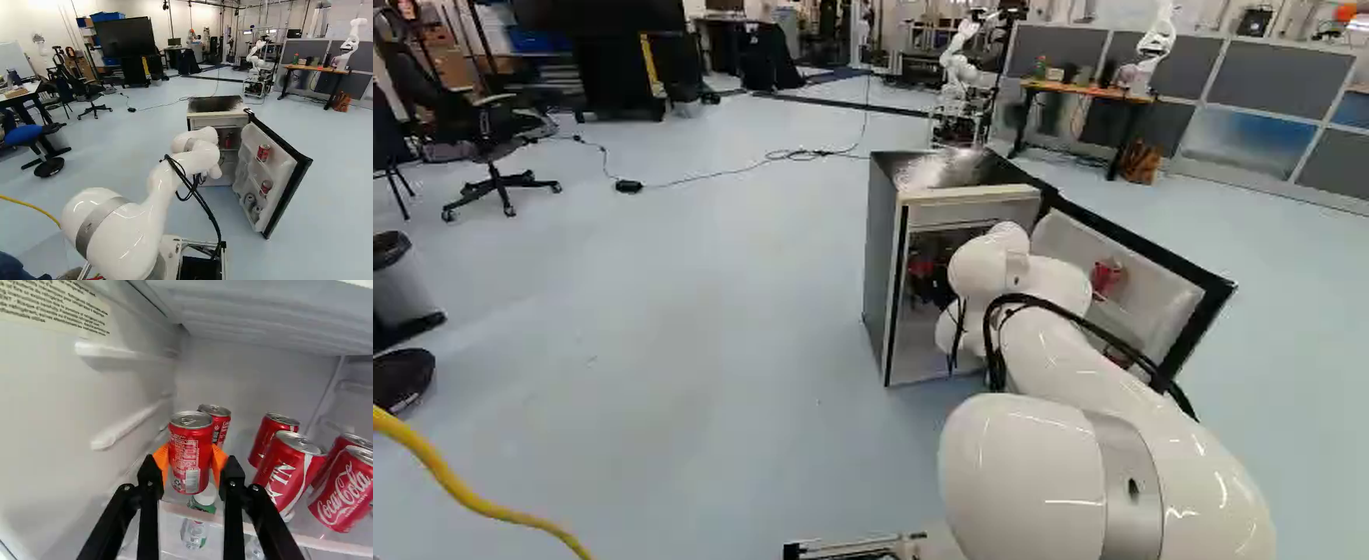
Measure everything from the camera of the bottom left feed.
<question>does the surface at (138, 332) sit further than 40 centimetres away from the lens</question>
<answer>nope</answer>
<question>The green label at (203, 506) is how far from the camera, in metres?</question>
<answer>0.238 metres</answer>
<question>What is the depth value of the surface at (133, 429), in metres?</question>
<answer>0.204 metres</answer>
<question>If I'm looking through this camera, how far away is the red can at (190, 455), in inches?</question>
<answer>6.2 inches</answer>
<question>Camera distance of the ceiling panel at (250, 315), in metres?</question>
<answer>0.153 metres</answer>
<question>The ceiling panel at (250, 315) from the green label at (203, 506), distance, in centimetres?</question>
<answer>27.9 centimetres</answer>
